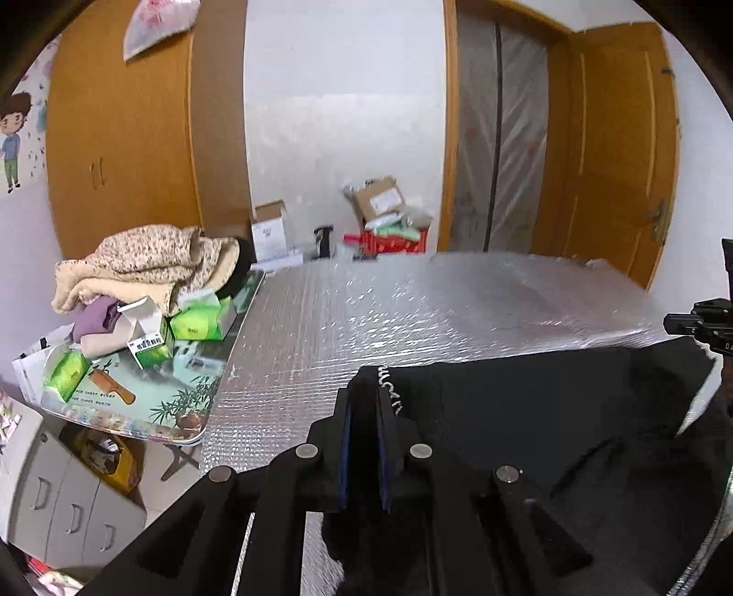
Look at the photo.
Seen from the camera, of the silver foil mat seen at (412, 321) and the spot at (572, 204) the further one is the spot at (572, 204).
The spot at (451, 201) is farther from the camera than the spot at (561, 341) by 1.0 m.
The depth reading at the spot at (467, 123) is 1.3 m.
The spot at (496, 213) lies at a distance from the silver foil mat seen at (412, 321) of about 1.6 m.
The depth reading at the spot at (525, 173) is 1.4 m.
